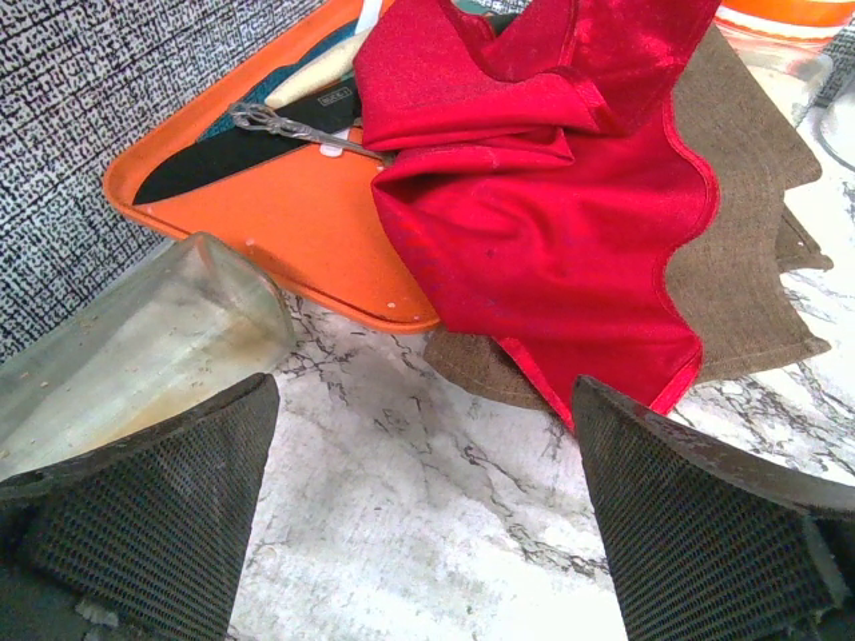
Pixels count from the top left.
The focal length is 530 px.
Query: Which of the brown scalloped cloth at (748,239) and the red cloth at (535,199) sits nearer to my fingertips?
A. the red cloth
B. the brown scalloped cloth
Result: A
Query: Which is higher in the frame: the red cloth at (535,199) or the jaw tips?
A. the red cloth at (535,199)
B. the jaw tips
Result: A
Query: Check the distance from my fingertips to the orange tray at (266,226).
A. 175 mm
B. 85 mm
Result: A
